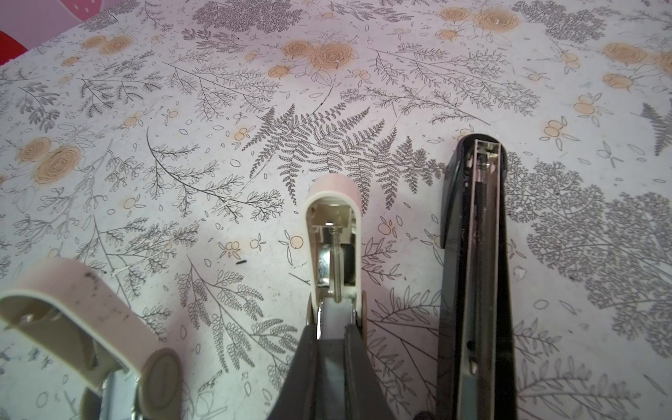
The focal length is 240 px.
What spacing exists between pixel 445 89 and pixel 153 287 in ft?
0.84

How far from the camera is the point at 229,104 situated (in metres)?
0.22

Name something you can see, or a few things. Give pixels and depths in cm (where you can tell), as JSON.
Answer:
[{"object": "pink stapler", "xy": [334, 233]}, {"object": "black stapler", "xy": [473, 255], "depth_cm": 11.3}]

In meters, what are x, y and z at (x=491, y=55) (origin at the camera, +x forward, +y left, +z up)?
(0.218, -0.143, 0.133)

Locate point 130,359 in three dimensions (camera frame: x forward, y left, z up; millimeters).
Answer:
(99, 86, -58)

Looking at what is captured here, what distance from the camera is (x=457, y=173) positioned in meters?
0.14

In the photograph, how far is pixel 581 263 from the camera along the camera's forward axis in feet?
0.44

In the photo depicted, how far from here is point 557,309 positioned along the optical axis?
4.88 inches

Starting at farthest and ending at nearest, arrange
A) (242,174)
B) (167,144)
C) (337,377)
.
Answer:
1. (167,144)
2. (242,174)
3. (337,377)

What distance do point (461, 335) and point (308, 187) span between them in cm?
11.8

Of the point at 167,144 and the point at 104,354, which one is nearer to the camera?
the point at 104,354

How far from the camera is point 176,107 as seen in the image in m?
0.22

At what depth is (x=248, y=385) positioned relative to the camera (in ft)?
0.39

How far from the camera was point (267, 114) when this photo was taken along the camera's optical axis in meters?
0.21

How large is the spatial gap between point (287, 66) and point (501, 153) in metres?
0.20

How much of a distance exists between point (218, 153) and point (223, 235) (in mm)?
71

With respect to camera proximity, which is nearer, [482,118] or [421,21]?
[482,118]

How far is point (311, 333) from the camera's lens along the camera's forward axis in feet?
0.29
